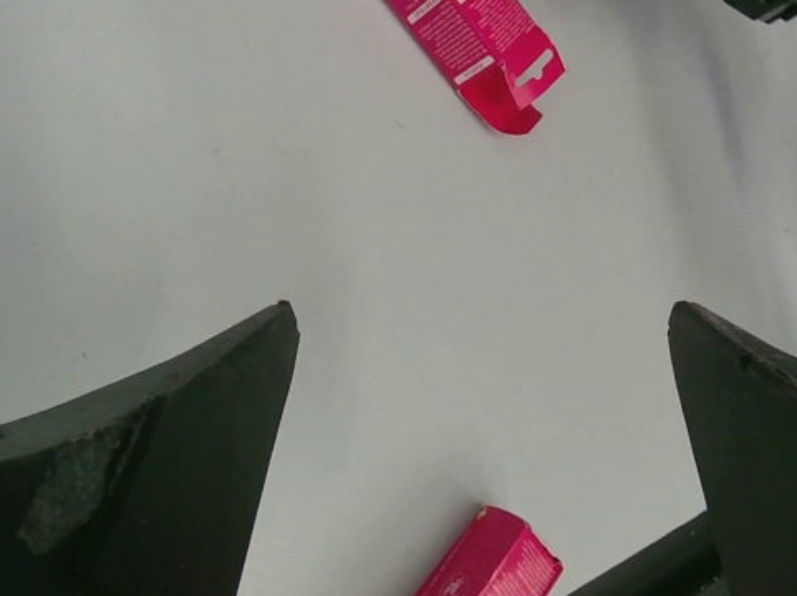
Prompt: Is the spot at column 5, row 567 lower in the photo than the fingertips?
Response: yes

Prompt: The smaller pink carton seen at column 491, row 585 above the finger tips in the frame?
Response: no

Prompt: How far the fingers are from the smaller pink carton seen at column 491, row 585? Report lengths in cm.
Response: 18.3 centimetres

